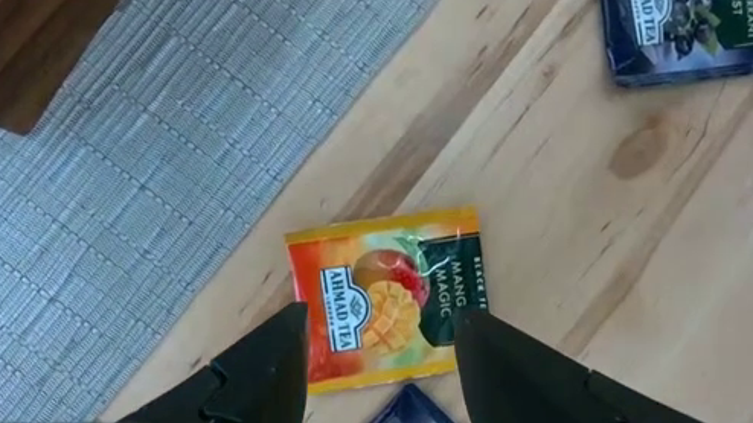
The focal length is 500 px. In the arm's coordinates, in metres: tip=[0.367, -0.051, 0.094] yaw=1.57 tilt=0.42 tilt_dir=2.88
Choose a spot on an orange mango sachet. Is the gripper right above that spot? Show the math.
Orange mango sachet: pixel (387, 297)
Spot straight below the gripper: (351, 306)
Gap right in the picture ≈ 0.014 m
Gap up in the picture ≈ 0.004 m
Picture right, in the arm's axes = (cos(yaw), sin(yaw)) = (cos(1.57), sin(1.57)) = (0.001, 1.000)
Picture up, in the arm's axes = (-sin(yaw), cos(yaw)) = (-1.000, 0.001)
Move = gap right × picture right + gap up × picture up = 0.014 × (0.001, 1.000) + 0.004 × (-1.000, 0.001) = (-0.004, 0.014) m
New position = tip + move = (0.367, -0.051) + (-0.004, 0.014) = (0.363, -0.037) m
Distance to move = √((-0.004)² + 0.014²) = 0.015 m
Lined up (within 0.02 m)? 0.015 < 0.02, so yes
